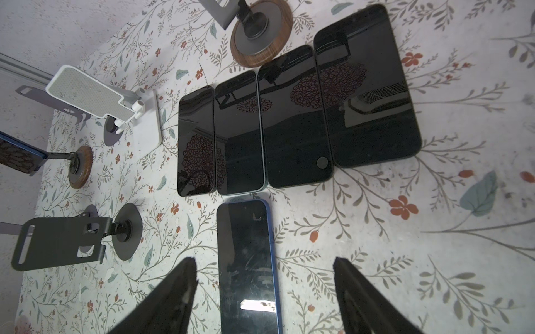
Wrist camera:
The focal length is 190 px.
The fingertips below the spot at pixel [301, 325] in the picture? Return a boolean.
false
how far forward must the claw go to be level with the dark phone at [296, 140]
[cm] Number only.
13
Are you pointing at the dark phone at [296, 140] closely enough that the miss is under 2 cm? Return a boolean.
false
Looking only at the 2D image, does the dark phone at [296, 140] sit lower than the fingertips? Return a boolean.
false
